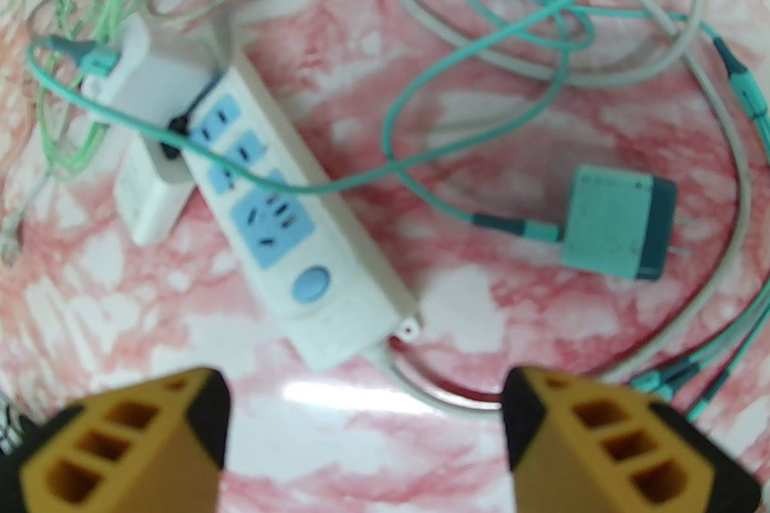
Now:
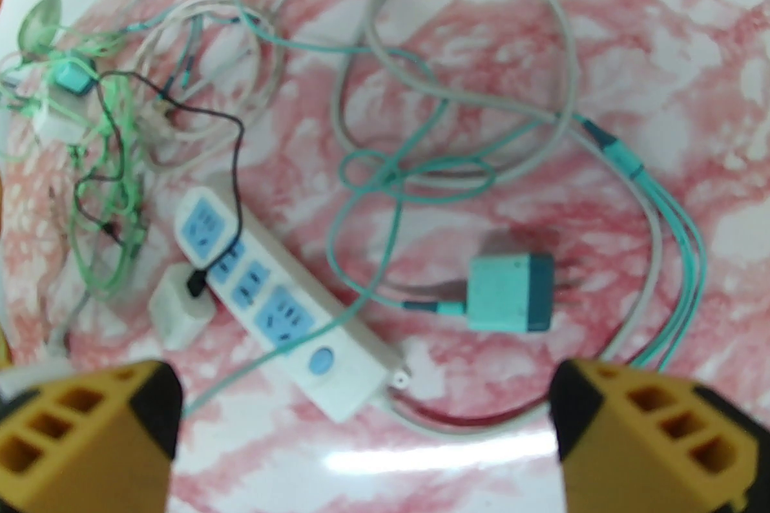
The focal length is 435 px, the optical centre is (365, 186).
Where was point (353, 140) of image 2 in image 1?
[419, 0]
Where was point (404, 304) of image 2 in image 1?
[473, 218]
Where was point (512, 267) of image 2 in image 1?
[632, 187]
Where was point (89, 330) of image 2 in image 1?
[44, 218]
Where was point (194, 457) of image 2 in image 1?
hidden
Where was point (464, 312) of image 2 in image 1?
[558, 238]
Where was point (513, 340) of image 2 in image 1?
[600, 288]
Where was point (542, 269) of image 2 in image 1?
[665, 198]
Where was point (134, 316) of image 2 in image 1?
[96, 203]
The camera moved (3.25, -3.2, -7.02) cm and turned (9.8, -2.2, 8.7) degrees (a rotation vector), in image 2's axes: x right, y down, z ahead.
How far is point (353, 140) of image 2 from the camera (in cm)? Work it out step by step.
In image 1: (419, 0)
Lens distortion: too large to triangulate
Depth ≈ 28.1 cm
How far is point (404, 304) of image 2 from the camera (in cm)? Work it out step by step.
In image 1: (473, 218)
Lens distortion: small
With the camera's turn undone = (473, 218) rotated by (-9.8, 2.2, -8.7) degrees = (503, 276)
Disparity in x = 503 − 404 = 99 px
Pixels from centre = 503 − 365 = 138 px
Depth = (focal length × move right − pixels from centre × move ahead) ÷ disparity = (435 × 3.25 − 138 × (-7.02)) ÷ 99 = (1413.75 − (-968.76)) ÷ 99 = 2382.51 ÷ 99 = 24.1 cm
